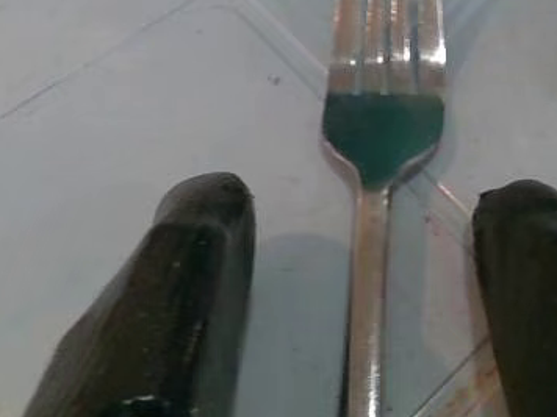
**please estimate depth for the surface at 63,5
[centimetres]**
about 15.6 cm

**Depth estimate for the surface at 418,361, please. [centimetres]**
about 9.5 cm

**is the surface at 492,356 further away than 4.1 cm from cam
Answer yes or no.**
yes

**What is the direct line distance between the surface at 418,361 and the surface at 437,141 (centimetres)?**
about 3.9 cm

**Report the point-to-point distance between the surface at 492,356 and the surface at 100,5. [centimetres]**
about 11.8 cm

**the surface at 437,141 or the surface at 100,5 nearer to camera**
the surface at 437,141

